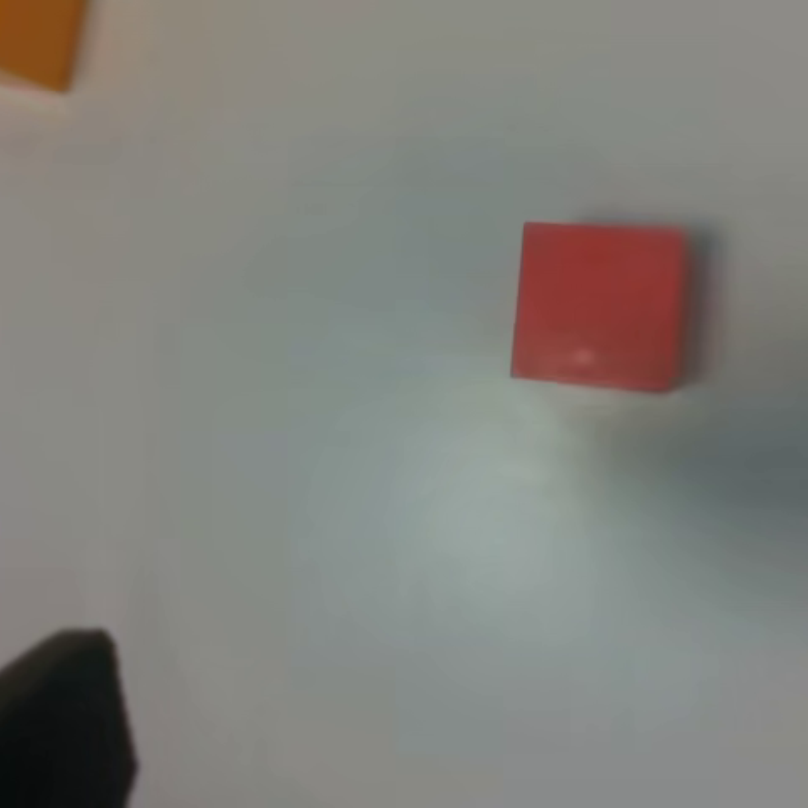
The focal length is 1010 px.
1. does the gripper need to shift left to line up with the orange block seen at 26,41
yes
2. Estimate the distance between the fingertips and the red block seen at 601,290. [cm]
14.3cm
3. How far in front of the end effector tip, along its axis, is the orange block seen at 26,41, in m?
0.225m
